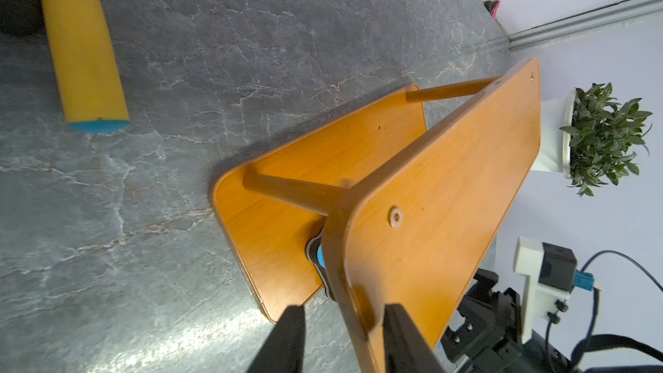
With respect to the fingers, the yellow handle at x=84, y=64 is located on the left.
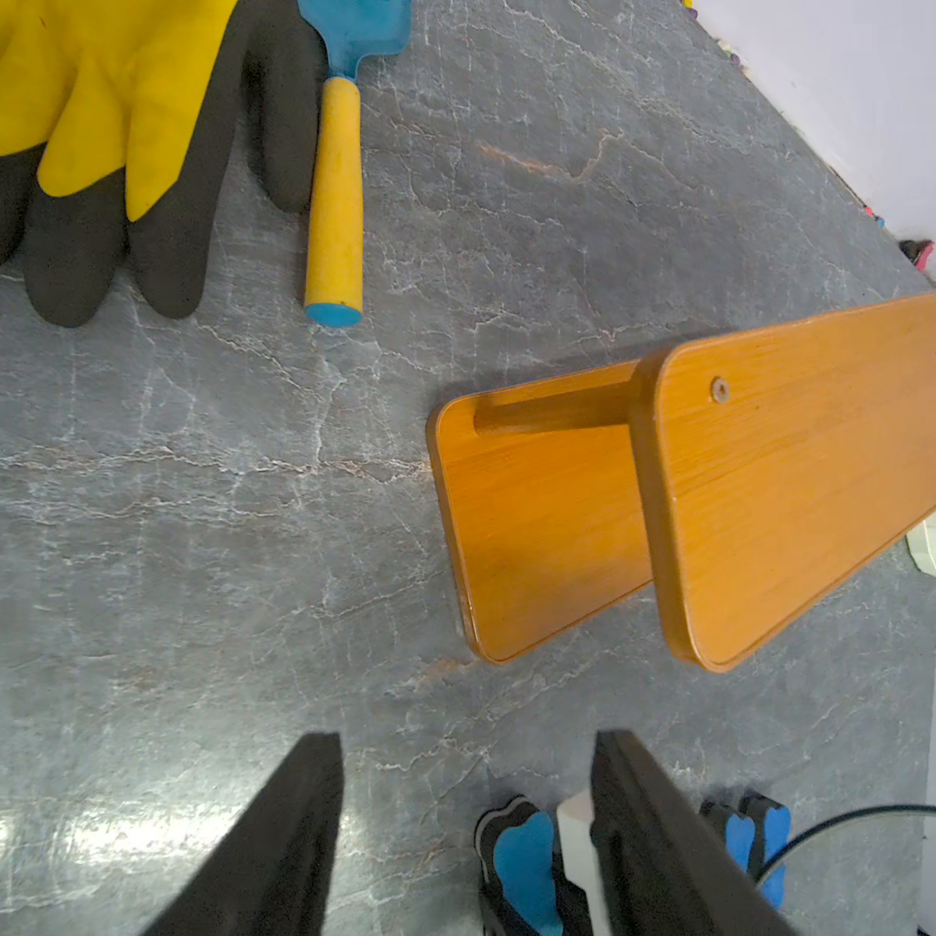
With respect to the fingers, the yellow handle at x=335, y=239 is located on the left.
